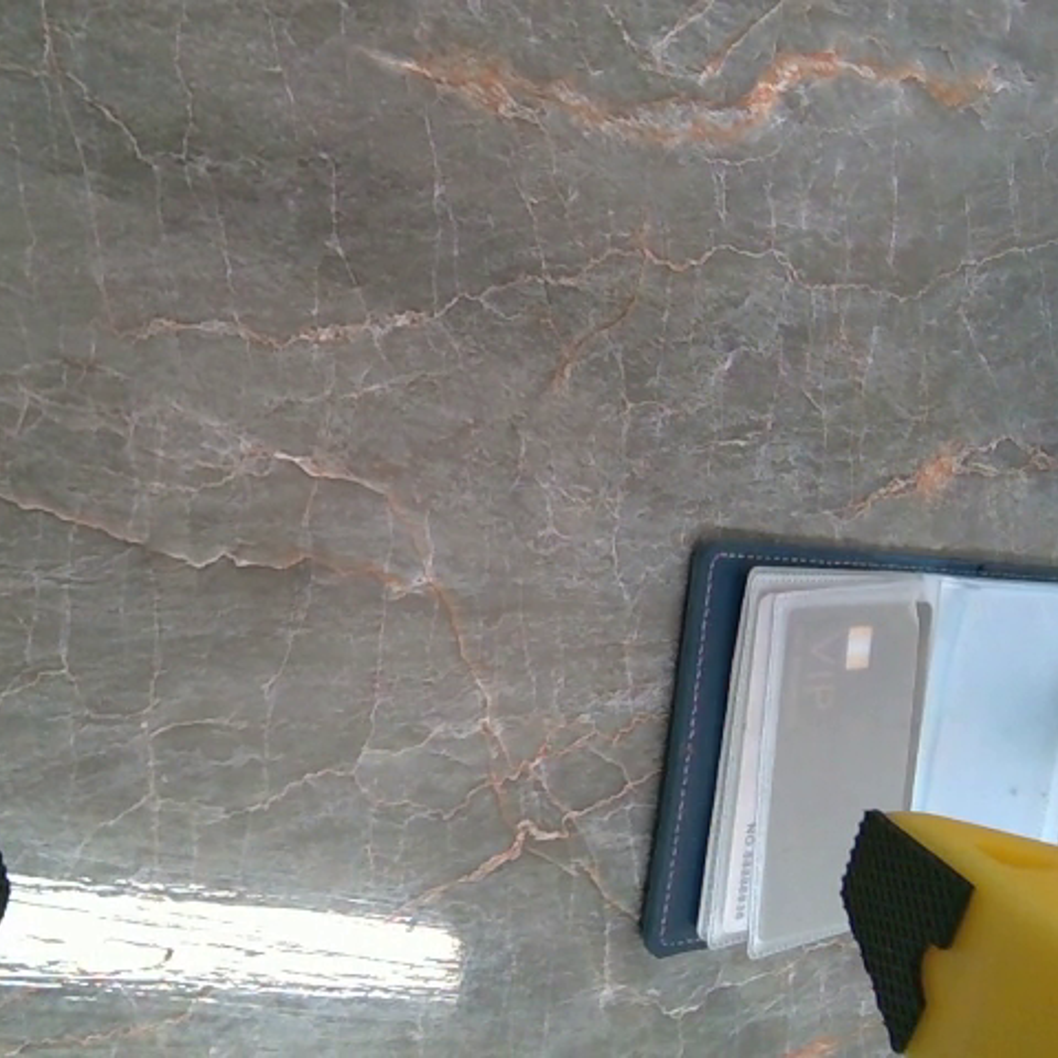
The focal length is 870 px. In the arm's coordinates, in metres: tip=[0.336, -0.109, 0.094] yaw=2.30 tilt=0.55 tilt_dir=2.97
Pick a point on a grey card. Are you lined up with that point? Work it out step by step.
Grey card: pixel (843, 739)
Spot straight below the gripper: (242, 664)
Error right in the image ≈ 0.150 m
Error up in the image ≈ -0.036 m
Image right, in the arm's axes = (cos(yaw), sin(yaw)) = (cos(2.30), sin(2.30)) = (-0.666, 0.746)
Image up, in the arm's axes = (-sin(yaw), cos(yaw)) = (-0.746, -0.666)
Move = error right × image right + error up × image up = 0.150 × (-0.666, 0.746) + (-0.036) × (-0.746, -0.666) = (-0.073, 0.136) m
Goal = tip + move = (0.336, -0.109) + (-0.073, 0.136) = (0.263, 0.027) m
Length of the move = √((-0.073)² + 0.136²) = 0.154 m
Lined up (within 0.02 m)? 0.154 ≥ 0.02, so no
